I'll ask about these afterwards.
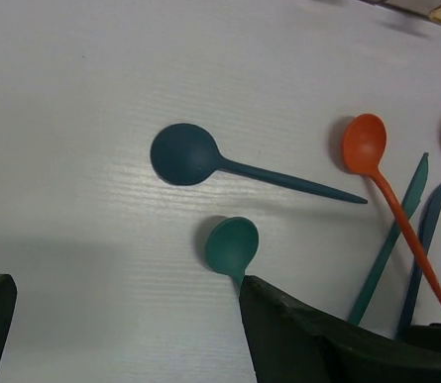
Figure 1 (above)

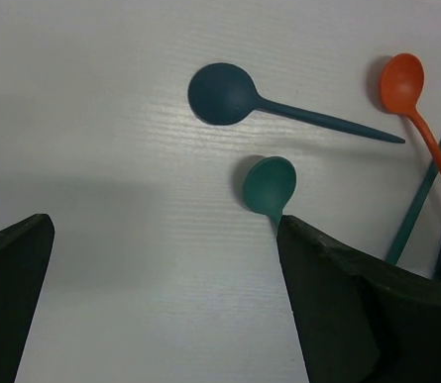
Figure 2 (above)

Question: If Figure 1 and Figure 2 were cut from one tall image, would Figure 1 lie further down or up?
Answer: up

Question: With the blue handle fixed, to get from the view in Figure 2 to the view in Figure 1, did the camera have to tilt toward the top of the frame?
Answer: yes

